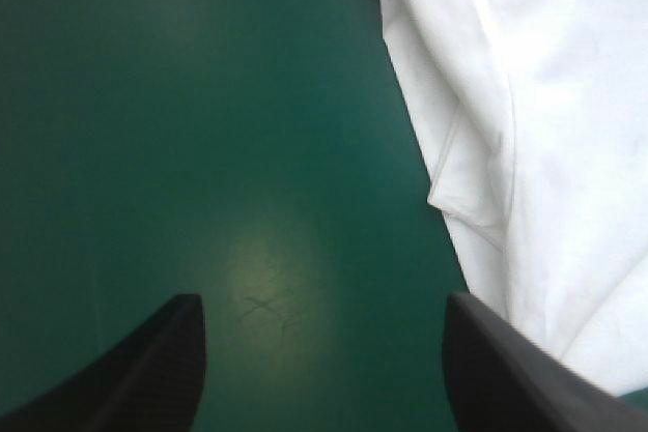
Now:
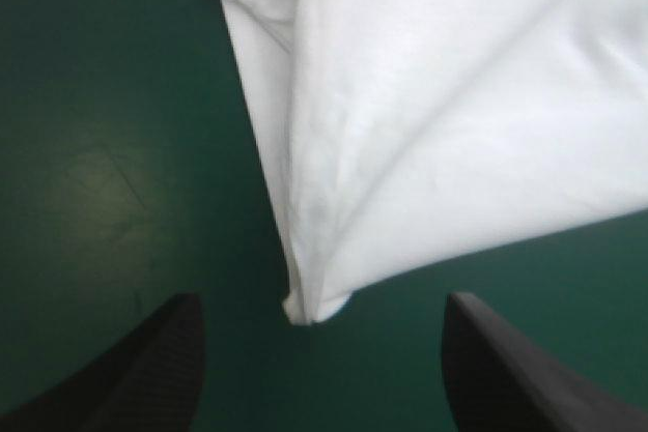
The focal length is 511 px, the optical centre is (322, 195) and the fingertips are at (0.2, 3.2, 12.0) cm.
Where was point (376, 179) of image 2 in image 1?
[574, 333]
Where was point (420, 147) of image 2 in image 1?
[609, 306]
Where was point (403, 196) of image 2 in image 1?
[596, 343]
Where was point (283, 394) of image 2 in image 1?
out of view
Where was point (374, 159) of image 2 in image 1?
[571, 319]
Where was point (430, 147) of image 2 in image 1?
[617, 305]
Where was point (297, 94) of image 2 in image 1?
[513, 286]
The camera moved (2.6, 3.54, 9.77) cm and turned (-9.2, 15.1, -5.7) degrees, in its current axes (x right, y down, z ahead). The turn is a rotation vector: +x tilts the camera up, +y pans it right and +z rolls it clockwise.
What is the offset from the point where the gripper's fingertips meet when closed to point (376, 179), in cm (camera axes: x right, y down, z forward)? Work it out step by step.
Same point in image 1: (574, 333)
Lens distortion: small
With the camera's turn undone = (574, 333) rotated by (9.2, -15.1, 5.7) degrees = (409, 255)
Parallax in y = 255 − 179 = 76 px
Pixels from centre = 255 − 195 = 60 px
Depth = (focal length × move down − pixels from centre × move ahead) ÷ parallax = (511 × 3.54 − 60 × 9.77) ÷ 76 = (1808.94 − 586.2) ÷ 76 = 1222.74 ÷ 76 = 16.1 cm
Right of the camera = (x − centre x) × depth ÷ focal length = (376 − 322) × 16.1 ÷ 511 = 1.7 cm
Down from the camera = (y − centre y) × depth ÷ focal length = (179 − 195) × 16.1 ÷ 511 = -0.5 cm
From the fingertips = (right, down, depth) − fingertips = (1.7, -0.5, 16.1) − (0.2, 3.2, 12.0) = (1.5, -3.7, 4.1) cm
Between the fingers? no
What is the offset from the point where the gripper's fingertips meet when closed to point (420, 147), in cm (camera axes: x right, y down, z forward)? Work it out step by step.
Same point in image 1: (609, 306)
Lens distortion: small
With the camera's turn undone = (609, 306) rotated by (9.2, -15.1, 5.7) degrees = (440, 234)
Parallax in y = 234 − 147 = 87 px
Pixels from centre = 234 − 195 = 39 px
Depth = (focal length × move down − pixels from centre × move ahead) ÷ parallax = (511 × 3.54 − 39 × 9.77) ÷ 87 = (1808.94 − 381.03) ÷ 87 = 1427.91 ÷ 87 = 16.4 cm
Right of the camera = (x − centre x) × depth ÷ focal length = (420 − 322) × 16.4 ÷ 511 = 3.1 cm
Down from the camera = (y − centre y) × depth ÷ focal length = (147 − 195) × 16.4 ÷ 511 = -1.5 cm
From the fingertips = (right, down, depth) − fingertips = (3.1, -1.5, 16.4) − (0.2, 3.2, 12.0) = (2.9, -4.7, 4.4) cm
Between the fingers? no
